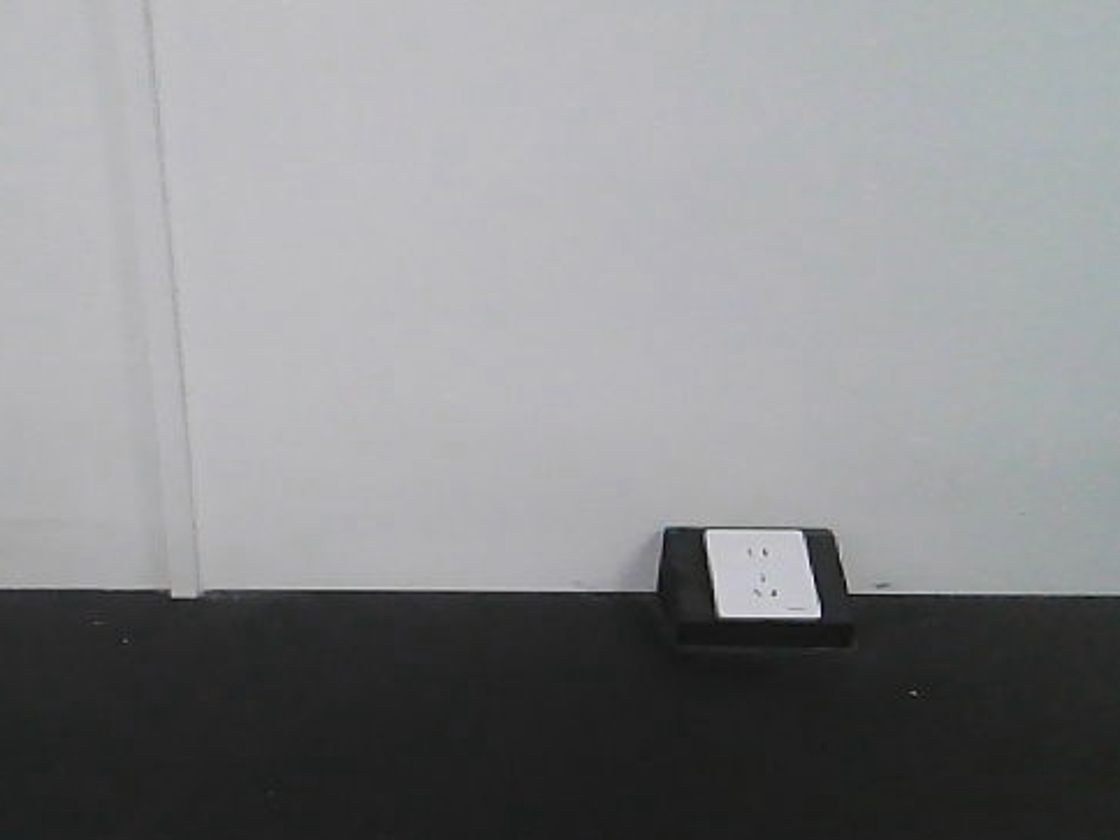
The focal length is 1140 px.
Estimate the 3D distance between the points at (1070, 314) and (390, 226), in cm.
56.2
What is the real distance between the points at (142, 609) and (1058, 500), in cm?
82.0
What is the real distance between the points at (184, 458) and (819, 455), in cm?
55.5
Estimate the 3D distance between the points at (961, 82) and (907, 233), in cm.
11.5
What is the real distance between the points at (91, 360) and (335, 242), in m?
0.23
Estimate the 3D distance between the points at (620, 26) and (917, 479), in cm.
47.0
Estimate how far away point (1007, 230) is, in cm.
91.0
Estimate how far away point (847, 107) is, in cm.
87.7
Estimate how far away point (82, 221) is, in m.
0.92
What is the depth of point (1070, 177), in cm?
88.7
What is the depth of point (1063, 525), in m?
1.01
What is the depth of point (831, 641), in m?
0.96
